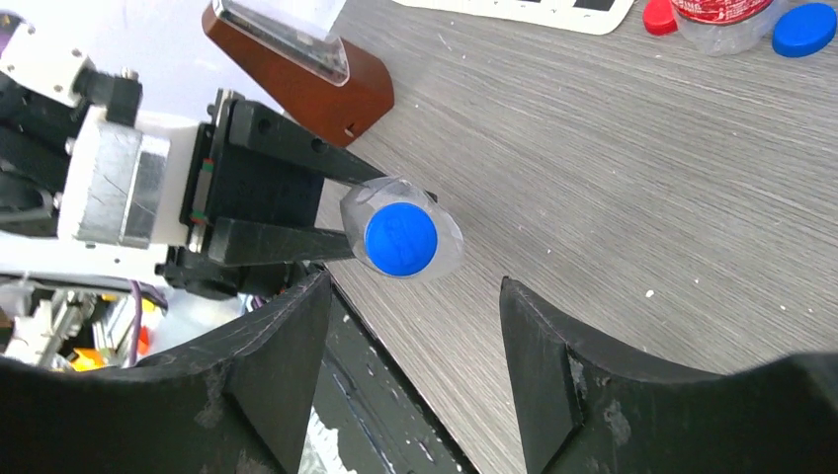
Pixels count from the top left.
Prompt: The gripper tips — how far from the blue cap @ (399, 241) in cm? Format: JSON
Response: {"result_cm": 2.9}

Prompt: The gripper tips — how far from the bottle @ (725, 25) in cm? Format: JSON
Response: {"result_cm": 26.5}

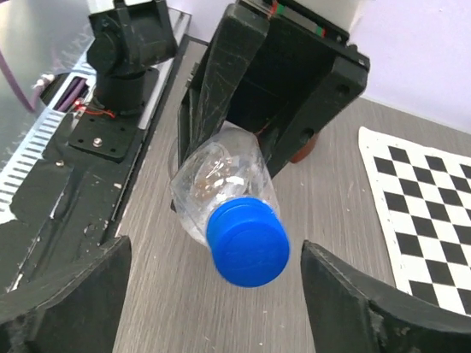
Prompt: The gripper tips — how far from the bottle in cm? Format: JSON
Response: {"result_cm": 2.8}

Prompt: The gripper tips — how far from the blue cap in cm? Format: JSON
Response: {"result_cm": 2.1}

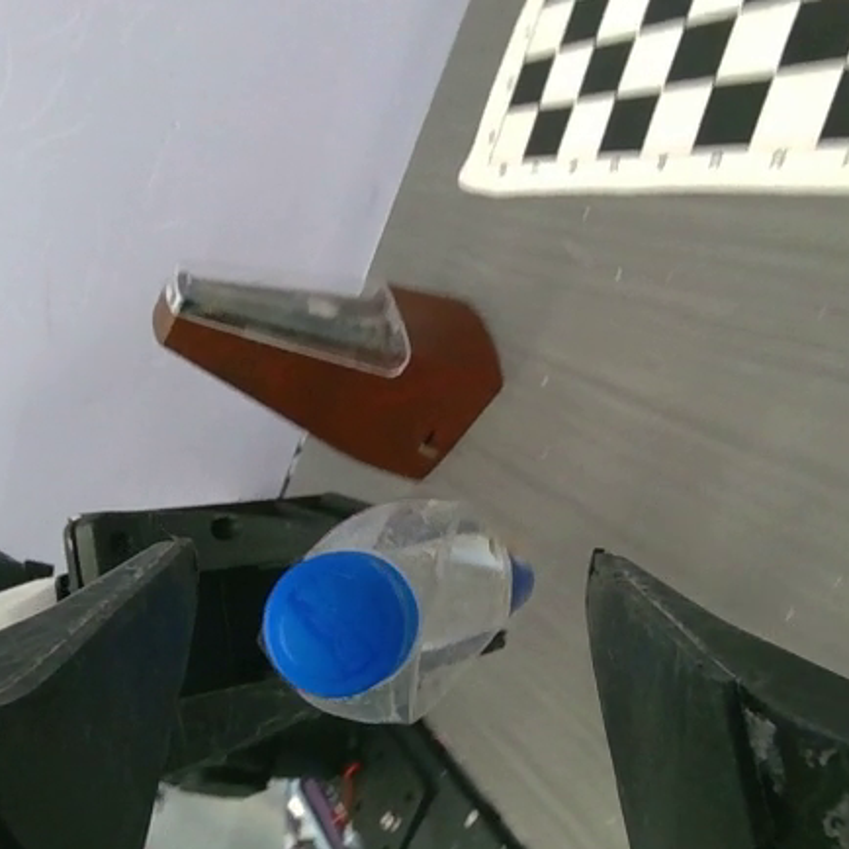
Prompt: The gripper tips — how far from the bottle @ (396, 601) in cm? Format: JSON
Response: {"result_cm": 2.3}

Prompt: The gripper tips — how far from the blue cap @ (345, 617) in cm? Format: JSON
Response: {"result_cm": 2.5}

